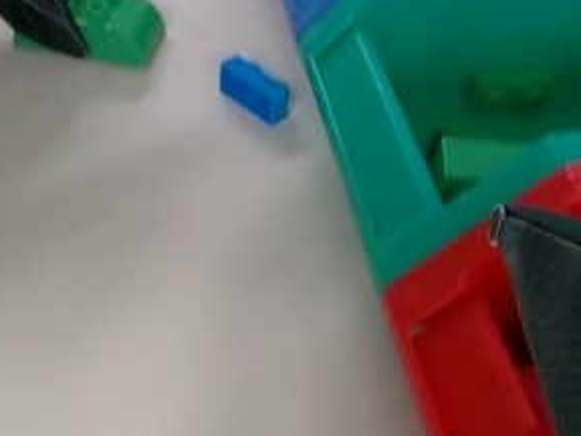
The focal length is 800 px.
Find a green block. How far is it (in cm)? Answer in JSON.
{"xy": [99, 23], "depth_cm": 34.4}
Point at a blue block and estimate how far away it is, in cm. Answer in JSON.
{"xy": [255, 87], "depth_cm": 31.8}
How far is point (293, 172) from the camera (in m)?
0.304
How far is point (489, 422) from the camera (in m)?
0.189
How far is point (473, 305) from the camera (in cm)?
20.4
